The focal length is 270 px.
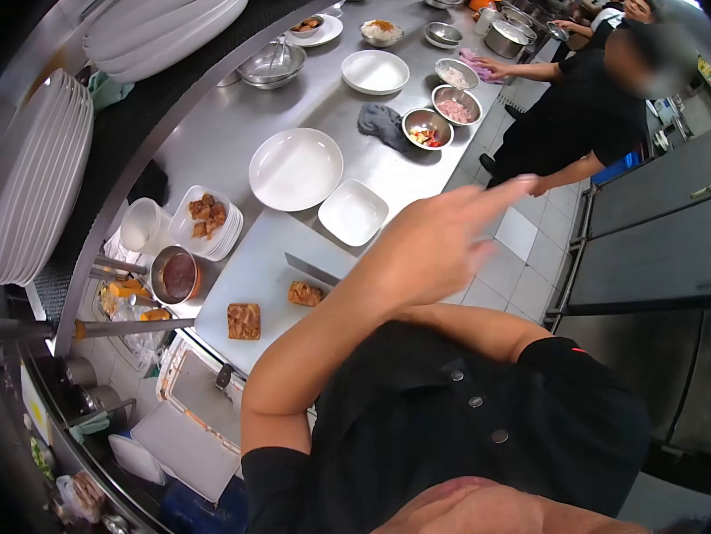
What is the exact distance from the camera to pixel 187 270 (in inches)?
25.55

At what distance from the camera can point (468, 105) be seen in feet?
2.46

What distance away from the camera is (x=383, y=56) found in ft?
2.51

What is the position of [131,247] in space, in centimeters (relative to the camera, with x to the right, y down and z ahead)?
(-71.2, -6.5, 64.4)

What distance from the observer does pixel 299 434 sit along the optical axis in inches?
10.86

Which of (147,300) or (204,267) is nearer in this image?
(147,300)

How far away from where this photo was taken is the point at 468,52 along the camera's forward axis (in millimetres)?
847

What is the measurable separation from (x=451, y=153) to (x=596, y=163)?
0.63 metres

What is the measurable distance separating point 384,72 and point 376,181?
45.2 cm

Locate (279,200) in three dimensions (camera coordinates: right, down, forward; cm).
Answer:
(-19.2, -16.6, 66.0)

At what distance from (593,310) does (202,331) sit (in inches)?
87.46

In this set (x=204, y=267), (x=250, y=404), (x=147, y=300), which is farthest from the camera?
(x=204, y=267)

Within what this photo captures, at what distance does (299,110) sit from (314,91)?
0.09m

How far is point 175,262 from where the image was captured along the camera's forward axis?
2.096 feet

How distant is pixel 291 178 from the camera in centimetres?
66.6

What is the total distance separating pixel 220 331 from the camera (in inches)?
24.50

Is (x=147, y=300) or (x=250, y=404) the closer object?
(x=250, y=404)

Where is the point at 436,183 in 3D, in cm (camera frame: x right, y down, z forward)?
(24.1, -25.3, 77.1)

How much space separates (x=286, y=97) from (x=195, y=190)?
50.1 centimetres

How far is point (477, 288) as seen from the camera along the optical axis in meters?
1.58

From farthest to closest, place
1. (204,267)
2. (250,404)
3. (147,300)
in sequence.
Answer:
(204,267) → (147,300) → (250,404)

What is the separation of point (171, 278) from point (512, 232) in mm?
1925

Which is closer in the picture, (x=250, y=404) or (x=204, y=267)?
(x=250, y=404)
